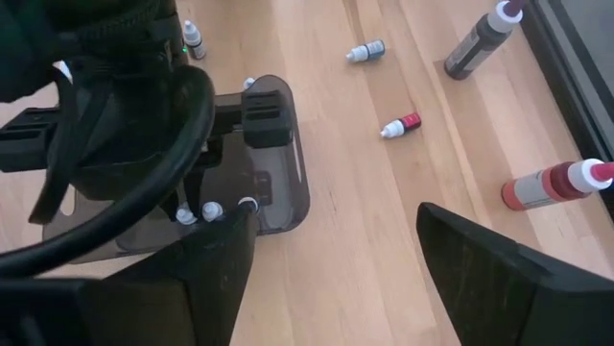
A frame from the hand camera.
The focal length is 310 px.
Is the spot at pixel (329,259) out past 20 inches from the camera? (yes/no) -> no
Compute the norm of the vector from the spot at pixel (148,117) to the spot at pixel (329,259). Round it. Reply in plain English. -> Straight-line distance, the spot at pixel (148,117) to the spot at pixel (329,259): 9 inches.
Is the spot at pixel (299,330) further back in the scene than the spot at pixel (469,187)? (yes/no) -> no
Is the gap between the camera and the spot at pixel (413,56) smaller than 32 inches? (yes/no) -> yes
